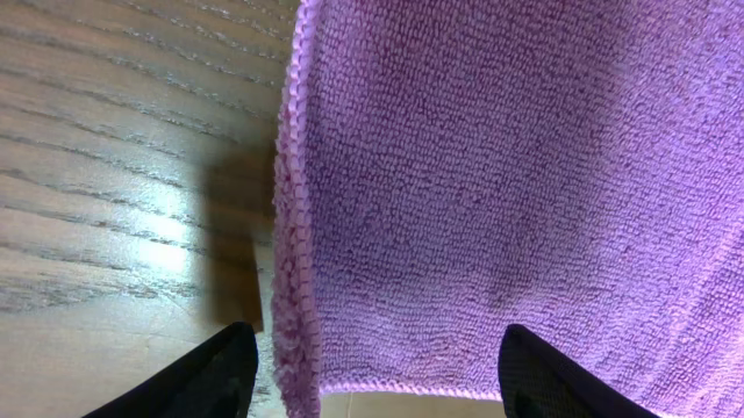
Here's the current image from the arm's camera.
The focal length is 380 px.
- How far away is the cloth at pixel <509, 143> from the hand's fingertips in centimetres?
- About 6.1 cm
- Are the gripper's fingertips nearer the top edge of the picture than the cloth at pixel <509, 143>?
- No
